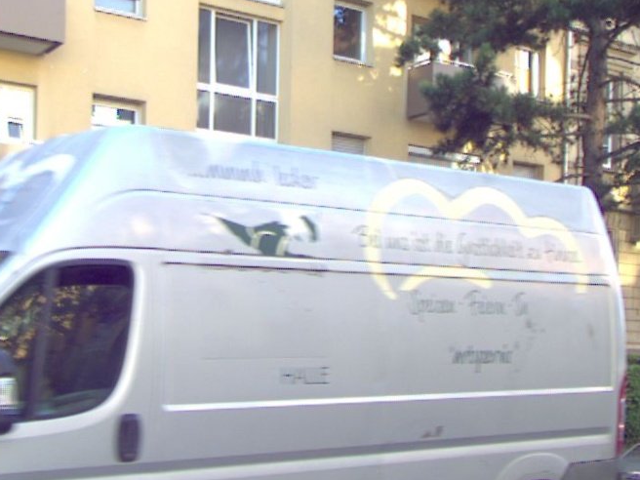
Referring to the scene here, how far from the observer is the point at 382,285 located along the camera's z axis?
5.62 meters

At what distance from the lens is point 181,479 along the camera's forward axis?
463 cm

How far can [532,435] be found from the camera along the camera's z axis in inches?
251

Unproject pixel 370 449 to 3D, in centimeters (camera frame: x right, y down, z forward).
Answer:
(27, 113, 538)

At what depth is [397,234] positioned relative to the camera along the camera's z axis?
5707 mm

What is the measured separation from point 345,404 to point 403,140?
55.1 ft

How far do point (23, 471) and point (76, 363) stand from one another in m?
0.63

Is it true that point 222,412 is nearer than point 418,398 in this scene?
Yes

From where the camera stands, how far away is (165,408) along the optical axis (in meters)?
4.59

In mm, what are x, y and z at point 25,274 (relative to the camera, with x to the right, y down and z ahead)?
(-1352, 147, 4285)

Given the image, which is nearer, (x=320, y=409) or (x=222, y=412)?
(x=222, y=412)

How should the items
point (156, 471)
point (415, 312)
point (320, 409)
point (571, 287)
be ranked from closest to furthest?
1. point (156, 471)
2. point (320, 409)
3. point (415, 312)
4. point (571, 287)

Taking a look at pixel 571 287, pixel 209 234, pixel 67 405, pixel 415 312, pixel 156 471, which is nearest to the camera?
pixel 67 405

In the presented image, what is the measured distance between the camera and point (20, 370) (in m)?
4.08

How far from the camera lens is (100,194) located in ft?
14.8

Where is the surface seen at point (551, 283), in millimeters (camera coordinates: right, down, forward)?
(1496, 286, 6567)

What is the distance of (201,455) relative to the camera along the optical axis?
4.69 metres

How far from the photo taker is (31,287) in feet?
13.9

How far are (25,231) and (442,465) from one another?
288 centimetres

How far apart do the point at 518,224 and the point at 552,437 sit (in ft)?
4.49

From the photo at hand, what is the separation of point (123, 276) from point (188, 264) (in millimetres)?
374

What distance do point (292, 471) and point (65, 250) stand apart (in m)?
1.71

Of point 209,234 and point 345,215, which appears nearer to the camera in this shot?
point 209,234
